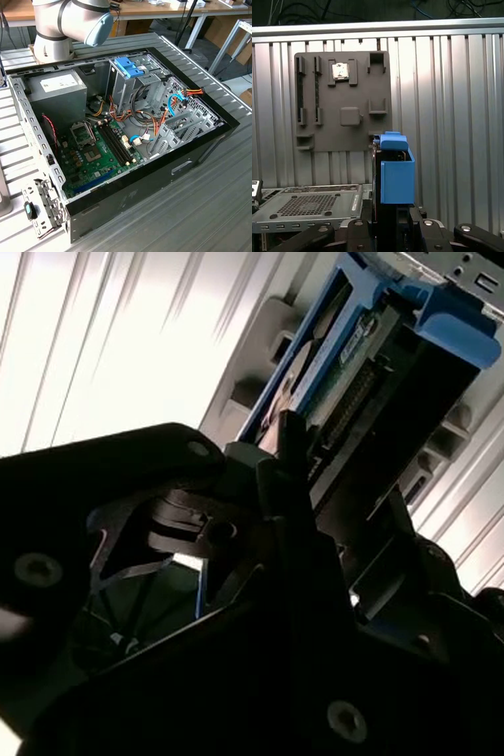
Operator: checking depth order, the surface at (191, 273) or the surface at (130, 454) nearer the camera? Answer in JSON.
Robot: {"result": "surface at (130, 454)"}
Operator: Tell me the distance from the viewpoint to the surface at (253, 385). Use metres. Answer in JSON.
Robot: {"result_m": 0.456}
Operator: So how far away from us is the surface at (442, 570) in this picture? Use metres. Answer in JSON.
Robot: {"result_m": 0.120}
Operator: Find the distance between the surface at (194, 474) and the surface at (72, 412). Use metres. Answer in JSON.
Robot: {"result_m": 0.418}
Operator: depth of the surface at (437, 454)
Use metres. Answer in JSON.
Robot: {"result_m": 0.431}
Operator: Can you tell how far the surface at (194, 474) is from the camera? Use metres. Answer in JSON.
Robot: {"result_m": 0.110}
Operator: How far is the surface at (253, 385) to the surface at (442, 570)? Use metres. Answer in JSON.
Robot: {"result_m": 0.359}
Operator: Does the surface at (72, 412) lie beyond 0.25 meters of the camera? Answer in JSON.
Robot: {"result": true}
